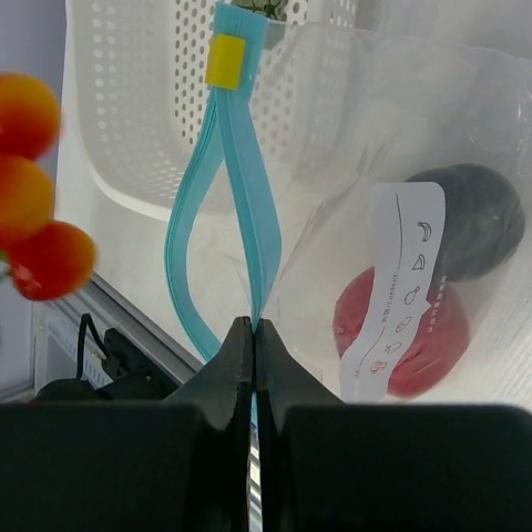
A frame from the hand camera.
the yellow slider width = 1.0 centimeters
distance from camera to the yellow slider = 12.6 centimeters
